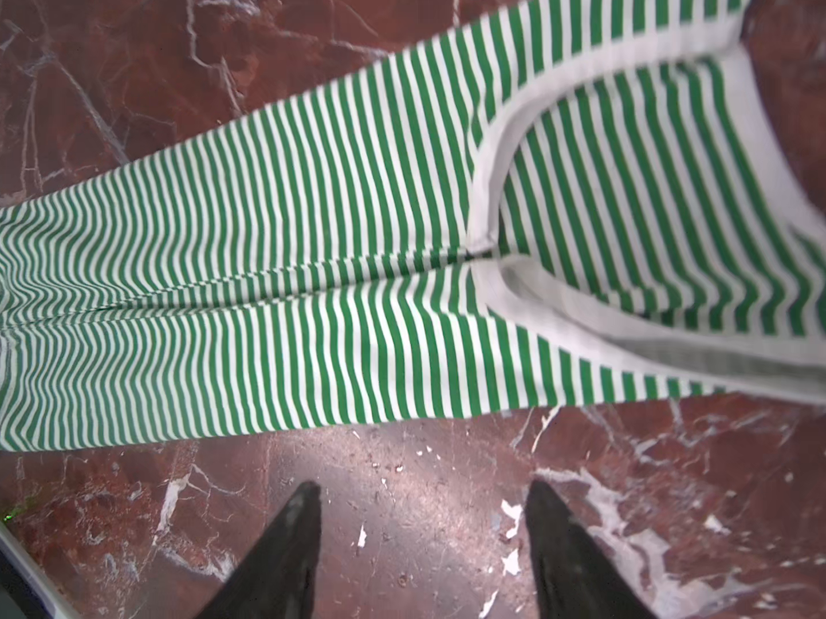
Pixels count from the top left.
Please estimate the fingertips' distance from the green-and-white striped garment near <389, 252>. Use inches. No need to be exact. Use a full sentence. Answer: The straight-line distance between the gripper tips and the green-and-white striped garment near <389, 252> is 5in.
